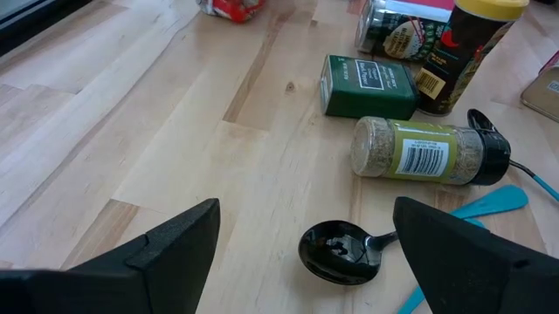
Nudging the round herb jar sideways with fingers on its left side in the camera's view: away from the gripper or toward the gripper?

away from the gripper

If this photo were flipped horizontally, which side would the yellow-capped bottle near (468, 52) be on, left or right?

left

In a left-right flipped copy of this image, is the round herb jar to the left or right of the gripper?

left

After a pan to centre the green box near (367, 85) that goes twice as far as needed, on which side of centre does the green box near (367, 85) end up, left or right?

left

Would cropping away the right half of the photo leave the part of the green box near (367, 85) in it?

no

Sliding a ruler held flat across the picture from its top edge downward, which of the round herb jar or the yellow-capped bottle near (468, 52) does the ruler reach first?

the yellow-capped bottle

